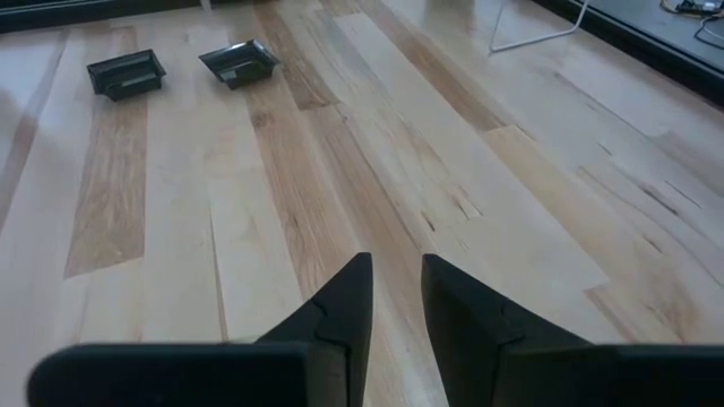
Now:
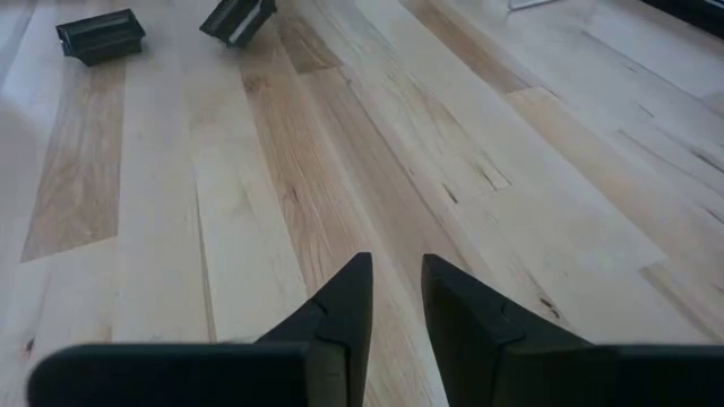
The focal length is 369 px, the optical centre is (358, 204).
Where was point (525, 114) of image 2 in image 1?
[498, 151]
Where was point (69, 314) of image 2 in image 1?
[106, 323]
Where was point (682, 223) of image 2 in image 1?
[625, 250]
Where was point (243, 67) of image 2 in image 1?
[251, 104]
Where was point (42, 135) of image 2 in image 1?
[76, 165]
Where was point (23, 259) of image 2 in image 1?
[65, 276]
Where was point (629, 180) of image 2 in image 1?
[584, 212]
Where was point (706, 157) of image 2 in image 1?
[651, 192]
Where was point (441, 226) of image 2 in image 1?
[420, 251]
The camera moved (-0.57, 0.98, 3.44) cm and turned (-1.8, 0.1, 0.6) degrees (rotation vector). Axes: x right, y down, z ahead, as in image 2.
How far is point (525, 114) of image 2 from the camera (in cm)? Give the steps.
In image 1: (498, 151)
Lens distortion: small
Without the rotation = (498, 151) rotated by (1.8, -0.1, -0.6) degrees = (497, 138)
Shift in x = 497 - 525 = -28 px
Pixels from centre = 497 - 358 = 139 px
Depth = (focal length * move right - pixels from centre * move ahead) / shift = (369 * (-0.57) - 139 * 3.44) / (-28) = (-210.33 - 478.16) / (-28) = -688.49 / (-28) = 24.6 cm
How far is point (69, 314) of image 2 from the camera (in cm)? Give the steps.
In image 1: (106, 323)
Lens distortion: small
Without the rotation = (106, 323) rotated by (1.8, -0.1, -0.6) degrees = (109, 313)
Shift in x = 109 - 69 = 40 px
Pixels from centre = 109 - 358 = -249 px
Depth = (focal length * move right - pixels from centre * move ahead) / shift = (369 * (-0.57) - (-249) * 3.44) / 40 = (-210.33 - (-856.56)) / 40 = 646.23 / 40 = 16.2 cm
